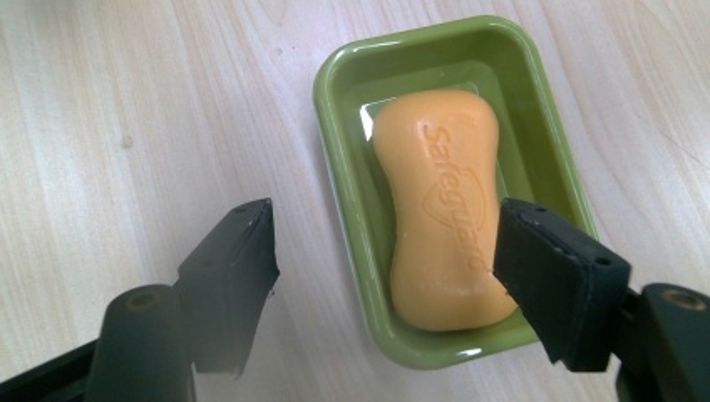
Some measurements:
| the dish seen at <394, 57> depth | 153 mm |
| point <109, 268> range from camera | 164 mm |
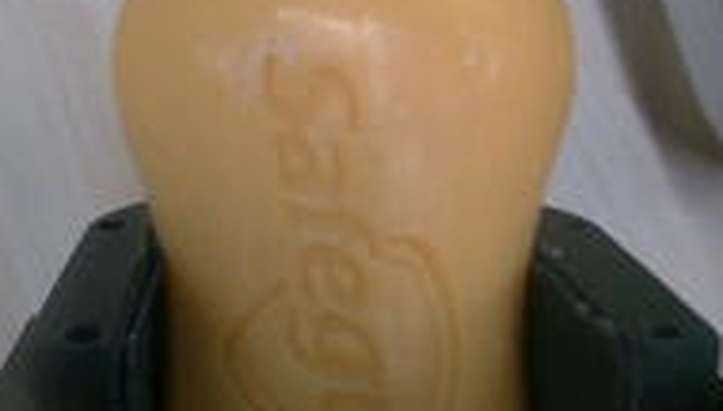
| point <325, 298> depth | 73 mm |
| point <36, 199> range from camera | 155 mm |
